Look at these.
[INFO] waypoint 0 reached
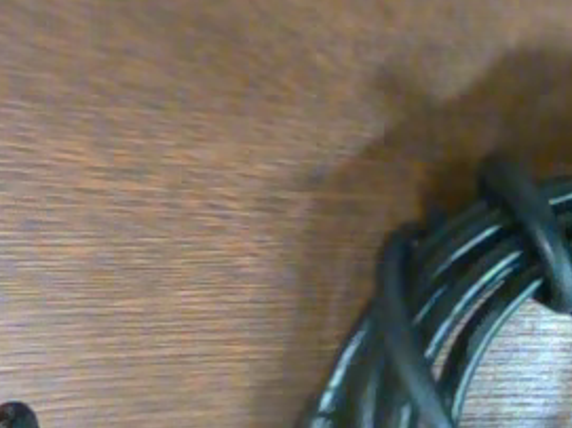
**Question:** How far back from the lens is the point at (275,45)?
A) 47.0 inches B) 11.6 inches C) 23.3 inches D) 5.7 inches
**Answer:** D) 5.7 inches

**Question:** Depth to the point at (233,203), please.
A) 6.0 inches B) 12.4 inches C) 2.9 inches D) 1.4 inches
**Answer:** A) 6.0 inches

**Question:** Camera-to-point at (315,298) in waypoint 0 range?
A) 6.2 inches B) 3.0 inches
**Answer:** A) 6.2 inches

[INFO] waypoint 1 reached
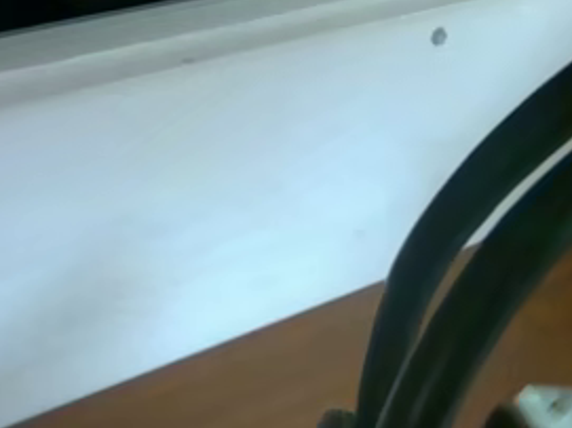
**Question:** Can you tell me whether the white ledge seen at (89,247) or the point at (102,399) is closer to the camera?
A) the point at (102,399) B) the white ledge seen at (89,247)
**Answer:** B) the white ledge seen at (89,247)

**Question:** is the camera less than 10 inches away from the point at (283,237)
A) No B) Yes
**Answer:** A) No

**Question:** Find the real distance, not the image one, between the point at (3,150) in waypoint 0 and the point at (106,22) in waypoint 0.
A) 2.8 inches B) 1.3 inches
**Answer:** B) 1.3 inches

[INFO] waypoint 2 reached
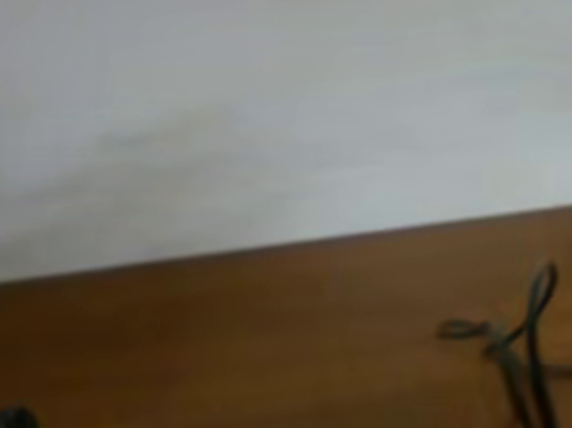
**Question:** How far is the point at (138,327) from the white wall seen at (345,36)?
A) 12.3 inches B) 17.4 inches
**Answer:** A) 12.3 inches

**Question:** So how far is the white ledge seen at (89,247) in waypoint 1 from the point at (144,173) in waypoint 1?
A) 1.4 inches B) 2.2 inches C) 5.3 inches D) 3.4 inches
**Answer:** D) 3.4 inches

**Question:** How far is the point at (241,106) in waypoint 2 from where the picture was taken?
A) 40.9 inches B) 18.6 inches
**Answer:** B) 18.6 inches

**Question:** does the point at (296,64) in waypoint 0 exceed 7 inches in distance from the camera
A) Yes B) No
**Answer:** B) No

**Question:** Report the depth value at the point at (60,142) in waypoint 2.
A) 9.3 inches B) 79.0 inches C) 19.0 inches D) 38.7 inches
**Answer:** C) 19.0 inches

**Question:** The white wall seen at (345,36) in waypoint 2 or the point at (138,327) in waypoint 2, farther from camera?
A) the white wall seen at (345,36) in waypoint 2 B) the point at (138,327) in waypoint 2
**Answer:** B) the point at (138,327) in waypoint 2

